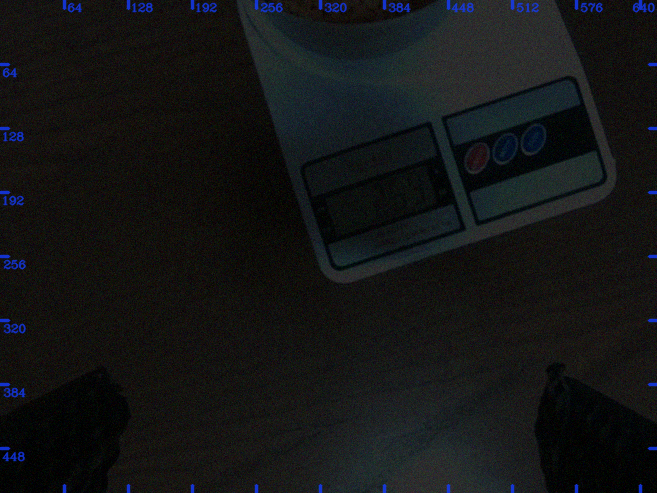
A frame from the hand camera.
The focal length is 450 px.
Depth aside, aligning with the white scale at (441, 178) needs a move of 5.3 cm right and 0.7 cm up.
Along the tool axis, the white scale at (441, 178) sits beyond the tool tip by 13.9 cm.
